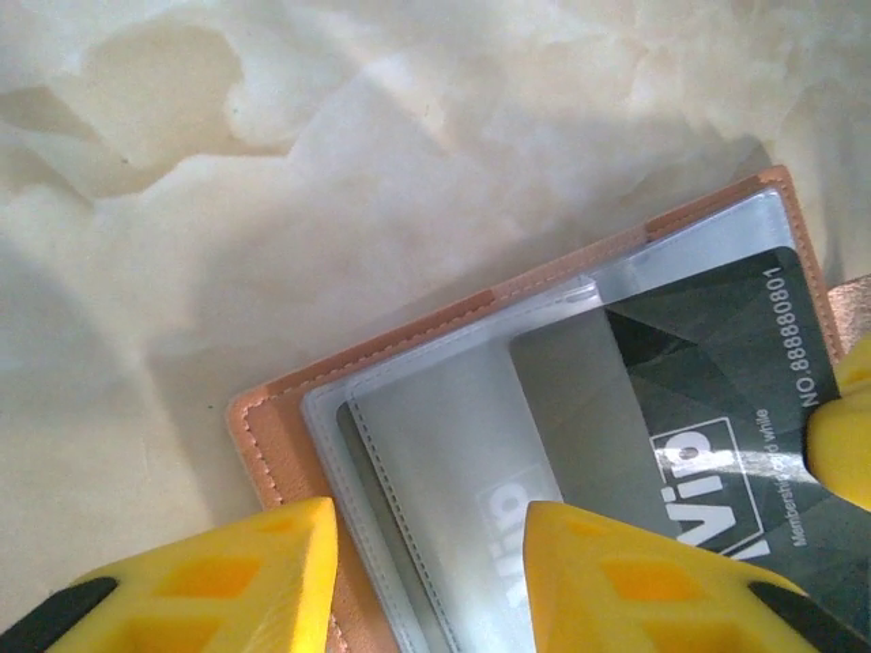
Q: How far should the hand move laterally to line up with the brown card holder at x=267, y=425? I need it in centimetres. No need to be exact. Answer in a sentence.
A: I need to move sideways to line up with the brown card holder at x=267, y=425, and the move is 3 cm left.
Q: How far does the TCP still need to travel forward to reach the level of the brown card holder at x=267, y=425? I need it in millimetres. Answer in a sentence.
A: The remaining forward travel before the fingers are even with the brown card holder at x=267, y=425 is 14 mm.
